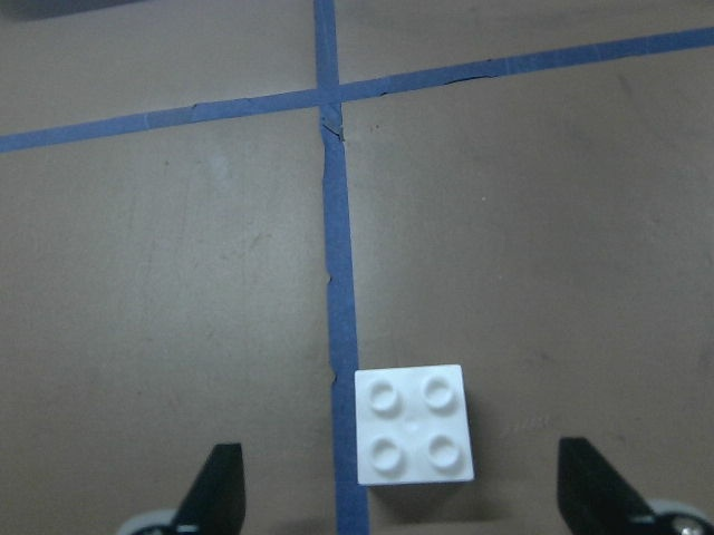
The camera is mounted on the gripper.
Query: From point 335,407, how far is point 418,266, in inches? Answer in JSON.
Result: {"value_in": 2.3}
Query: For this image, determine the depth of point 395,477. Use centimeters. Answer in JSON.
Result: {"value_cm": 14.3}
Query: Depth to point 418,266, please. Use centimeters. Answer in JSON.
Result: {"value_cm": 18.9}
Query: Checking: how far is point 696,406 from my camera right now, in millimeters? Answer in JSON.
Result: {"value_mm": 157}
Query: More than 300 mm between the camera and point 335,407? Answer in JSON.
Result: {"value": false}
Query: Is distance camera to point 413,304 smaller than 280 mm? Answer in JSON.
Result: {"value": true}
